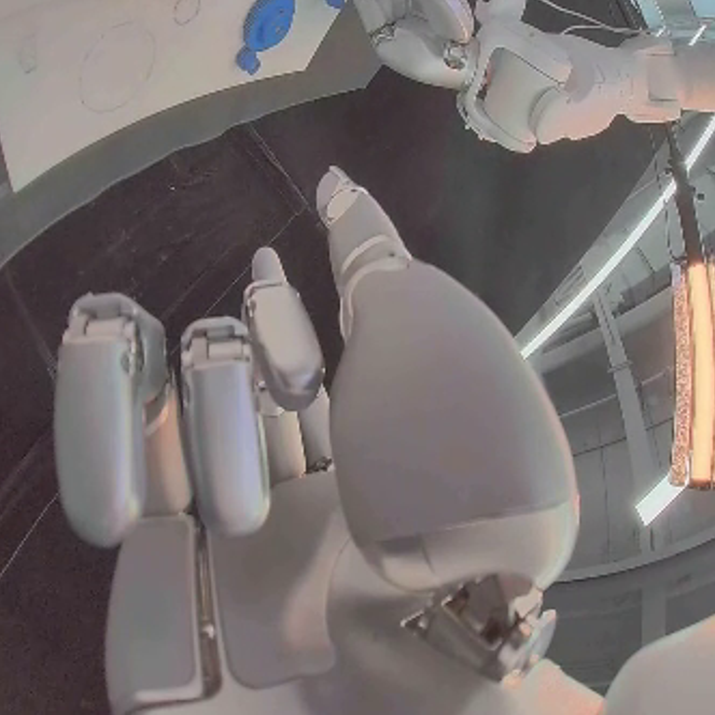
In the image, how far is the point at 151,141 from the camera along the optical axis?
0.703ft

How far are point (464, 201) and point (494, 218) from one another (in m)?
0.14

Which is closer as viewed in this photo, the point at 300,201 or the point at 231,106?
the point at 231,106

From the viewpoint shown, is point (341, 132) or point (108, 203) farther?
point (341, 132)

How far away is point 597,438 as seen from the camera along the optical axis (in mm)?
2184

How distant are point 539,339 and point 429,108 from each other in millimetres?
1922

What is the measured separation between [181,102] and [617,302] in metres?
3.64

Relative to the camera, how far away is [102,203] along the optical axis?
0.52 metres

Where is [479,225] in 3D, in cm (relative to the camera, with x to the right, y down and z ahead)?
(48.3, -40.4, 102.9)

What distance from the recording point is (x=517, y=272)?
1.12 meters

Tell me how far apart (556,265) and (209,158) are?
1419 mm

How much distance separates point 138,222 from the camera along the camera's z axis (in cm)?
59.4

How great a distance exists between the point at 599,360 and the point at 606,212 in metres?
1.84

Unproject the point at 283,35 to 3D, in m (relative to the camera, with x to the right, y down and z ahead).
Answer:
(-0.078, -0.262, 0.215)

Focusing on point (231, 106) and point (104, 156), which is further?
point (231, 106)

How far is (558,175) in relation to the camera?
893mm

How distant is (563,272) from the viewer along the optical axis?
110.0 cm

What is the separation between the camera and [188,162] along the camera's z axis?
0.68 metres

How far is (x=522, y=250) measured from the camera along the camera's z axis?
3.509 ft

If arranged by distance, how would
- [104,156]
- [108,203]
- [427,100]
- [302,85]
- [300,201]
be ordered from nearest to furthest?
[104,156]
[302,85]
[108,203]
[427,100]
[300,201]

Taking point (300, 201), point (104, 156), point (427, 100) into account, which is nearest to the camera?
point (104, 156)

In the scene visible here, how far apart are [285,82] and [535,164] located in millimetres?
994

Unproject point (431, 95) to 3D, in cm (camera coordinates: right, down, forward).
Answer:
(25.8, -69.8, 79.1)
